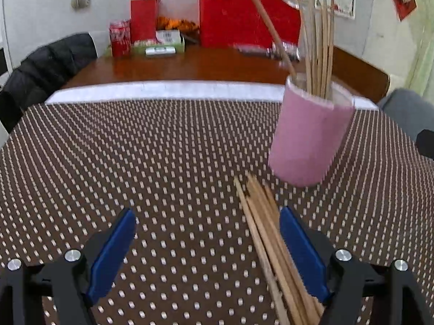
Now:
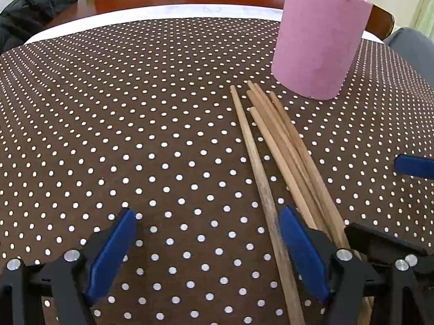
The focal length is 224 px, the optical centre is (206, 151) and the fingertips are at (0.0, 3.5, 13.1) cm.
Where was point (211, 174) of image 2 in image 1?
[217, 253]
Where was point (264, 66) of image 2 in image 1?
[262, 156]
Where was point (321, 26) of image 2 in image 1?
[308, 135]
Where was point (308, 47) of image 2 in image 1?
[297, 149]
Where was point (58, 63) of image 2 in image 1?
[85, 135]
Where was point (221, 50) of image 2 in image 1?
[228, 137]
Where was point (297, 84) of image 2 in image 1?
[287, 176]
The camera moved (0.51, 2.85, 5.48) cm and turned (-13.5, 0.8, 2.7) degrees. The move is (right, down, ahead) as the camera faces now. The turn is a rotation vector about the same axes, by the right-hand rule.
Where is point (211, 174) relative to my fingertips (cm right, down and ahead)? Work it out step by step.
Same point in image 1: (217, 253)
Lens distortion: too large to triangulate
Depth by eye ~ 13.9 cm
Right of the camera = (x - centre x) * depth / focal length = (211 - 206) * 13.9 / 224 = 0.3 cm
Down from the camera = (y - centre y) * depth / focal length = (174 - 151) * 13.9 / 224 = 1.4 cm
From the fingertips = (right, down, depth) - fingertips = (0.3, 1.4, 13.9) - (0.0, 3.5, 13.1) = (0.3, -2.1, 0.8) cm
Between the fingers? maybe
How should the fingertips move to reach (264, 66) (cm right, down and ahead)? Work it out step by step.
Same point in image 1: (262, 156)
Lens distortion: too large to triangulate
Depth by eye ~ 22.4 cm
Right of the camera ~ 6.3 cm
Down from the camera ~ -9.3 cm
From the fingertips = (right, down, depth) - fingertips = (6.3, -9.3, 22.4) - (0.0, 3.5, 13.1) = (6.3, -12.8, 9.3) cm
Between the fingers? no
